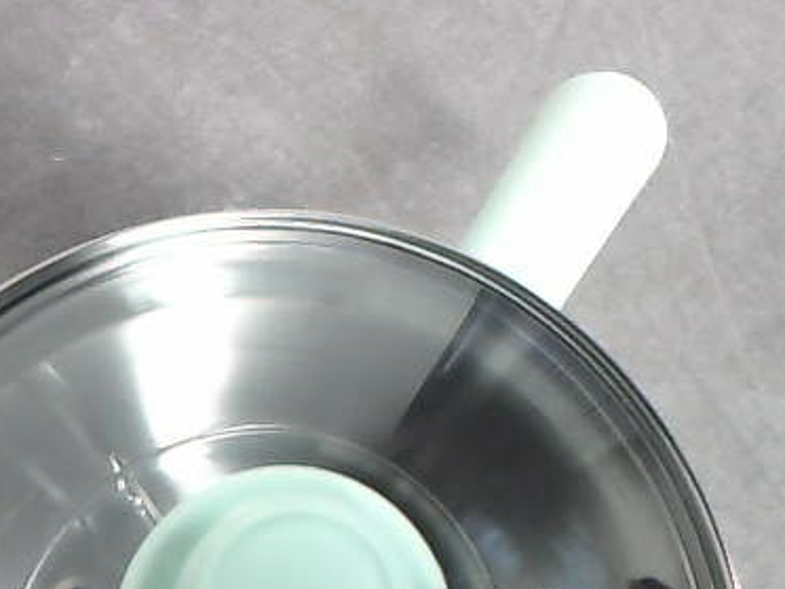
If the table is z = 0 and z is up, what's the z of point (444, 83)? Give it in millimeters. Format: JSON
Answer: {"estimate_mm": 0}
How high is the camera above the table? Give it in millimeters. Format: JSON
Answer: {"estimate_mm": 304}
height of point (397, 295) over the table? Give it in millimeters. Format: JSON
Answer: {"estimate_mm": 144}
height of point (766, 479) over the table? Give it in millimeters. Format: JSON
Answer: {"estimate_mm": 0}
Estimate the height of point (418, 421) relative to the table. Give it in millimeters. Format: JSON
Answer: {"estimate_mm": 134}
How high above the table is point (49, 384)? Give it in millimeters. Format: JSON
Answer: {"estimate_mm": 139}
